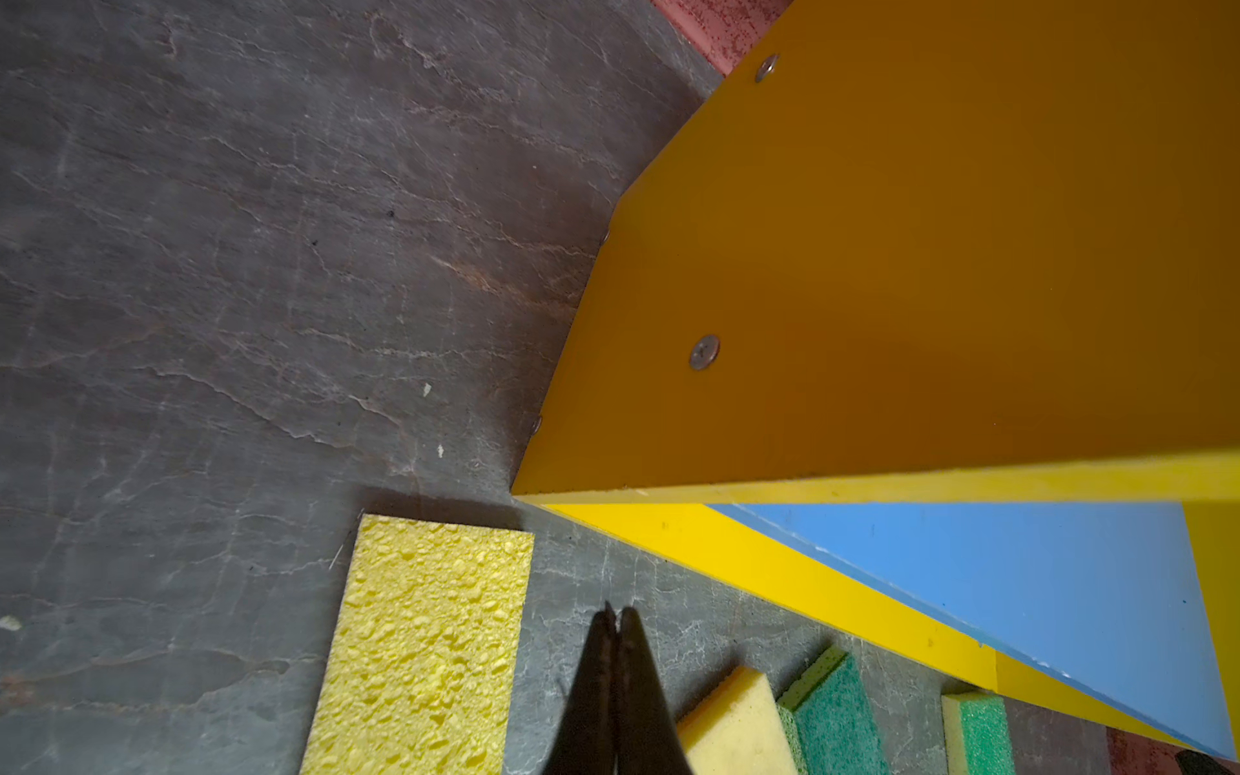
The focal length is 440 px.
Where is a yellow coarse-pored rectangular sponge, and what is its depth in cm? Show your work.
Position in the image: (415, 695)
Opposite edges: (332, 642), (513, 668)
Apparent span = √((513 - 332)² + (668 - 642)²) = 183 px
Physical span ≈ 7.4 cm
Depth = focal length × physical span / apparent span = 440 × 7.4 / 183 = 17.8 cm
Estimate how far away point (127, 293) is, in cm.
16.9
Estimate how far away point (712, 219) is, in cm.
16.6
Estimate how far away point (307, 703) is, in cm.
17.0
